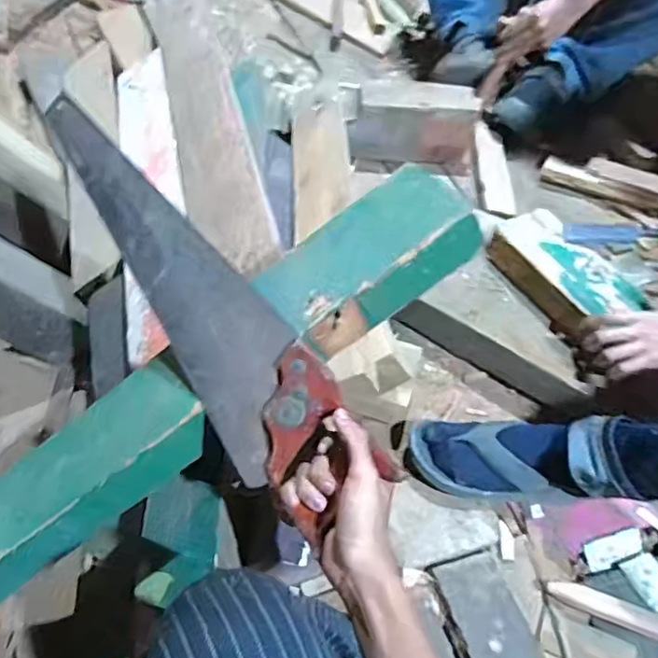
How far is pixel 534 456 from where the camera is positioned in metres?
0.799

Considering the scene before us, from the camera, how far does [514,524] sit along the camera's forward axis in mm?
815

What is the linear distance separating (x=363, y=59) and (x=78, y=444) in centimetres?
121.6

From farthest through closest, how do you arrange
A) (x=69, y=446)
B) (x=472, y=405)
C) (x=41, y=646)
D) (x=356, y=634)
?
(x=472, y=405)
(x=41, y=646)
(x=69, y=446)
(x=356, y=634)

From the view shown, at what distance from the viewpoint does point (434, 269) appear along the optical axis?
1.808 feet

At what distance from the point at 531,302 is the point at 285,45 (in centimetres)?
89.4

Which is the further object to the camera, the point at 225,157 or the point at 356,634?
the point at 225,157

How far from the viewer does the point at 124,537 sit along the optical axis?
2.187 feet

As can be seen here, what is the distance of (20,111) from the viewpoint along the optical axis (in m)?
1.226

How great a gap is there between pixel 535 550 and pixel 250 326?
21.04 inches

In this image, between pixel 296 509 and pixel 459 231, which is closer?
pixel 296 509

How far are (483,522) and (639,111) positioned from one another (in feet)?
3.180

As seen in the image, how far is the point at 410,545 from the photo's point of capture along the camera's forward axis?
0.785 meters

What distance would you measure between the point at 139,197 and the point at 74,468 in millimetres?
280

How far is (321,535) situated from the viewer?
45.4cm

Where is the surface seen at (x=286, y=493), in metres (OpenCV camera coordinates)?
(-0.036, 0.137, 0.463)

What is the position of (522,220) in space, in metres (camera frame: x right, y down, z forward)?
(0.290, -0.159, 0.972)

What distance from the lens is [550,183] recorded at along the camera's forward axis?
1.224 m

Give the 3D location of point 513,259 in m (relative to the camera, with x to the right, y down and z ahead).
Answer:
(0.275, -0.099, 0.954)

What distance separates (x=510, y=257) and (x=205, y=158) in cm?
48.5

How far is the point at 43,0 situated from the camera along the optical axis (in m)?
1.412

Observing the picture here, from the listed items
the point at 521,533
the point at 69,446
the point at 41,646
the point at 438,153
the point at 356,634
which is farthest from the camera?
the point at 438,153

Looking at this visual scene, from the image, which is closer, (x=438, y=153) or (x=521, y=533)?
(x=521, y=533)
